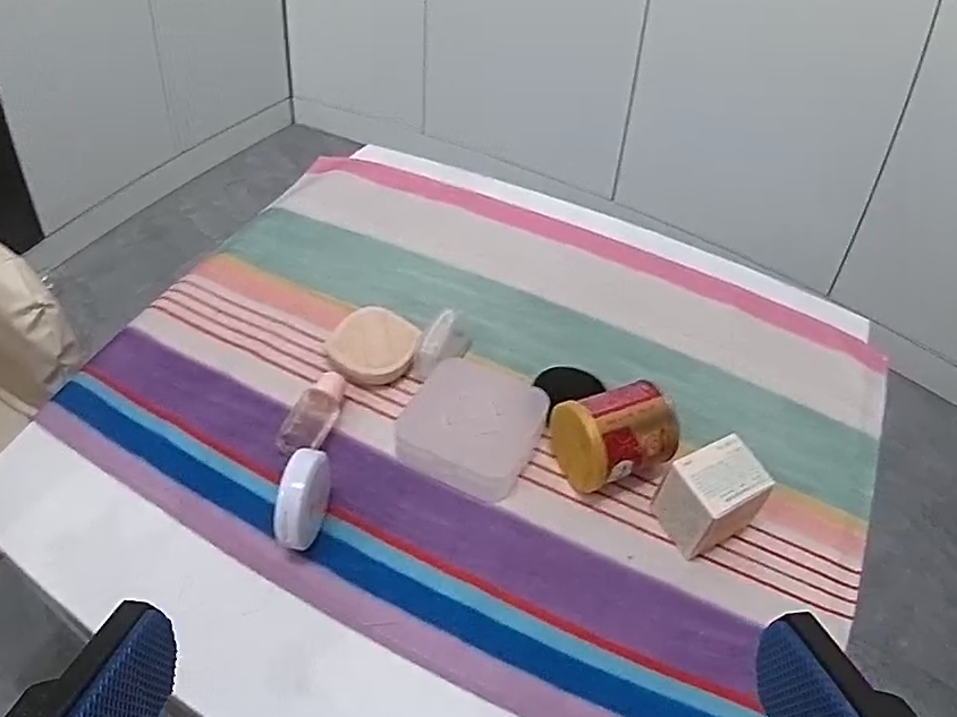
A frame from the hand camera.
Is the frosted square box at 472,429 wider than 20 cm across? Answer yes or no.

no

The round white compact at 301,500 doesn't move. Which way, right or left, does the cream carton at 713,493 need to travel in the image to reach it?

left

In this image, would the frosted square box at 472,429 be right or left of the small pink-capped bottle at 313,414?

right

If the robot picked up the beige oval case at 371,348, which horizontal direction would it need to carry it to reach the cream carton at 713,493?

right

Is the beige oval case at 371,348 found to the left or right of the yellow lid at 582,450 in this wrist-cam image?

left

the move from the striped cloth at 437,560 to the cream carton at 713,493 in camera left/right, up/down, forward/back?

right by 16 cm, up by 4 cm, back by 2 cm

